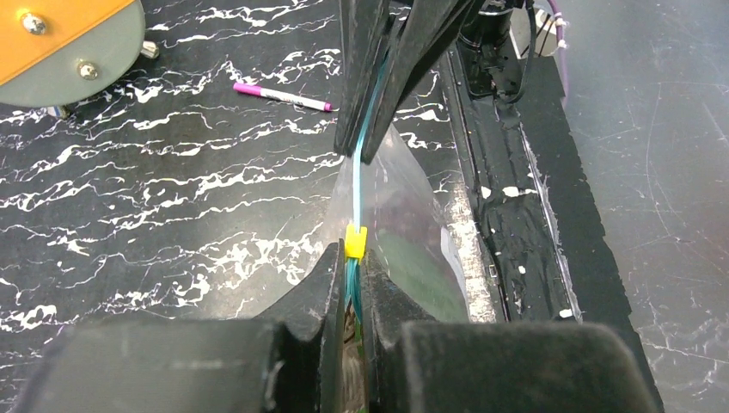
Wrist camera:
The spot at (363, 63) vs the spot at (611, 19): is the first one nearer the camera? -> Yes
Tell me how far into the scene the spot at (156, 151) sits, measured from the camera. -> 496 millimetres
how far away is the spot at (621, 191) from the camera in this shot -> 411 millimetres
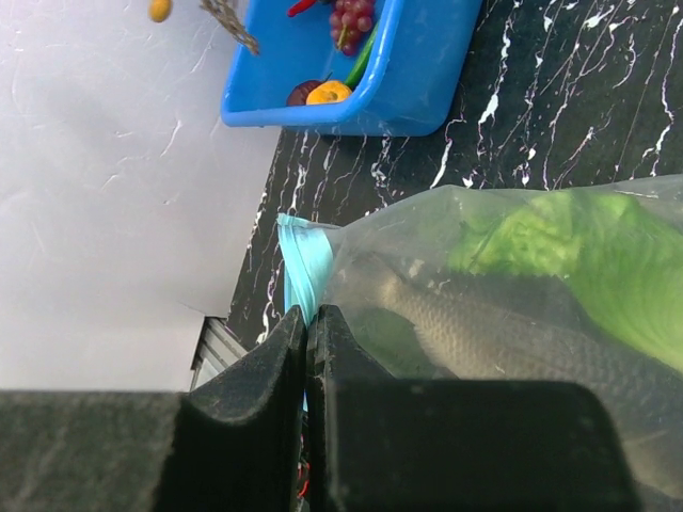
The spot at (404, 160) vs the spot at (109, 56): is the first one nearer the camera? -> Yes
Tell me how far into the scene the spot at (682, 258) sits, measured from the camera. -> 272 millimetres
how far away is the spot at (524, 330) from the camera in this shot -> 264 millimetres
